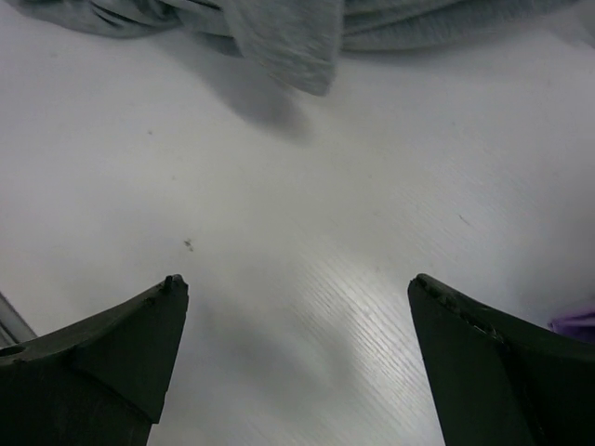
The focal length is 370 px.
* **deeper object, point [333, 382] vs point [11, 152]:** point [11, 152]
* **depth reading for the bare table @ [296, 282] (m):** 0.259
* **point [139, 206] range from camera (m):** 0.271
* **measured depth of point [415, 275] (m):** 0.262
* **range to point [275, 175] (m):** 0.279
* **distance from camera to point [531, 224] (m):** 0.272
